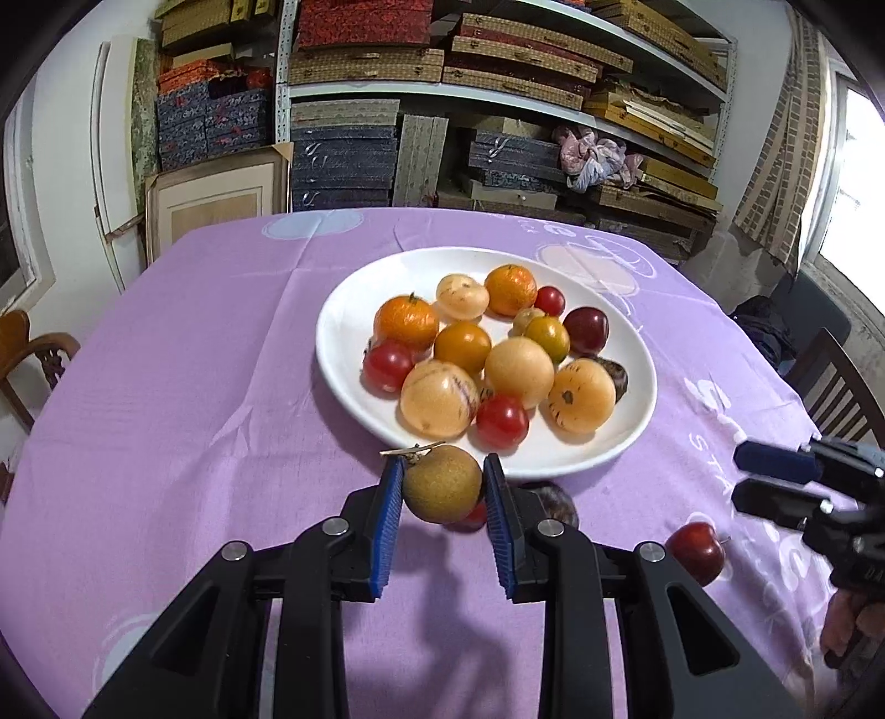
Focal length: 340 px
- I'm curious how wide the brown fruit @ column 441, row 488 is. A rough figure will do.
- 29 millimeters
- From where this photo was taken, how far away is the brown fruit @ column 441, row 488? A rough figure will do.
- 110 millimeters
